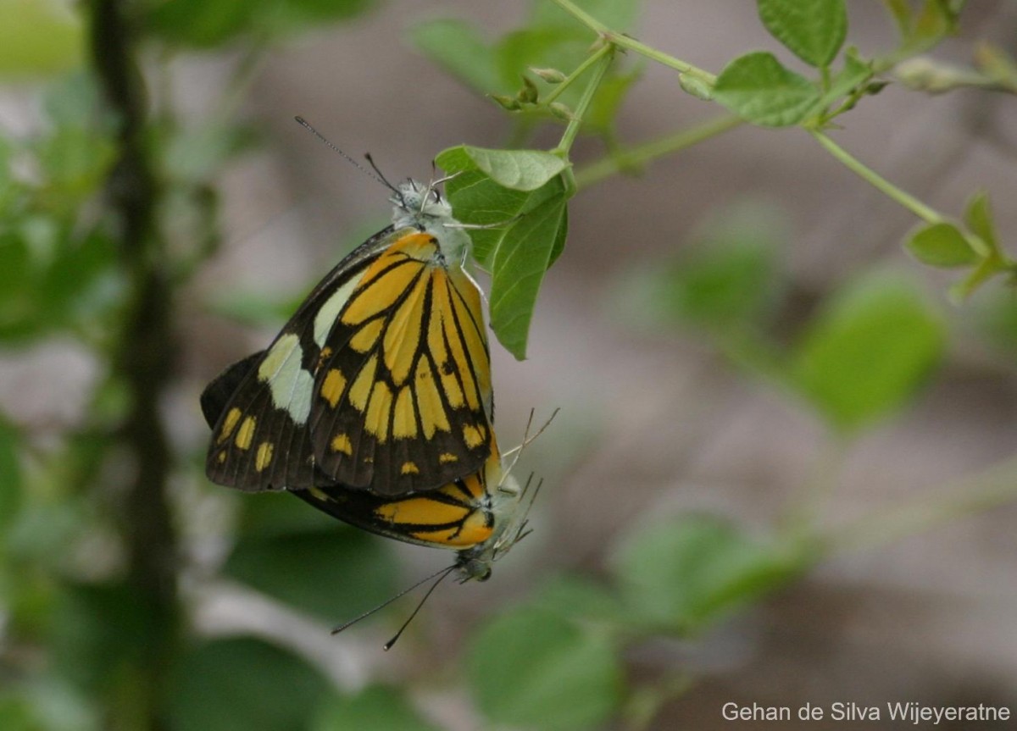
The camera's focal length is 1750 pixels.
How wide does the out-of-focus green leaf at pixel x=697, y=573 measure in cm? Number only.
1.2

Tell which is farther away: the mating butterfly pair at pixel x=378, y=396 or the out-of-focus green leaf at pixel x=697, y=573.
out-of-focus green leaf

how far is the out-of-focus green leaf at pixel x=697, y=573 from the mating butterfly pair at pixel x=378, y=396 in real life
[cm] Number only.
5.7

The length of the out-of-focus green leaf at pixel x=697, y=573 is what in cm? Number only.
2.1

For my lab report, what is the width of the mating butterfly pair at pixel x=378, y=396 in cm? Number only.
2.6

